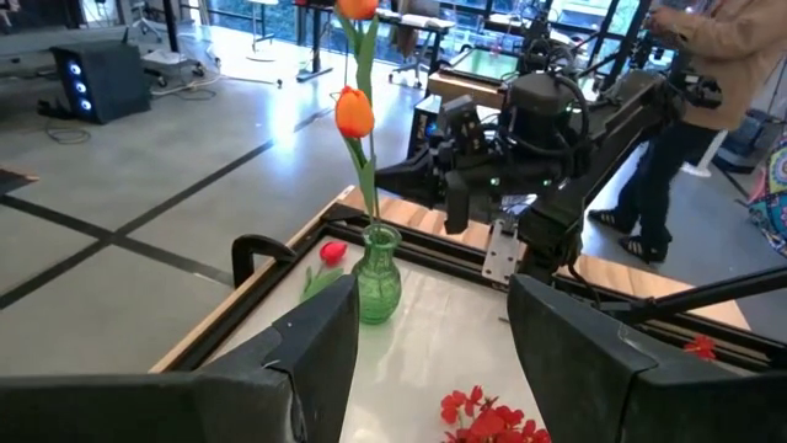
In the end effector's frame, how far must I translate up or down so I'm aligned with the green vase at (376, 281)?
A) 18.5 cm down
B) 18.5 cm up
A
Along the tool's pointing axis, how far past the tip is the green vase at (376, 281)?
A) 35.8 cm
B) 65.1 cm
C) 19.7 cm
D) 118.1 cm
A
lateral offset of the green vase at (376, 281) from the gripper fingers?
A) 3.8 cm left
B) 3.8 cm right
A
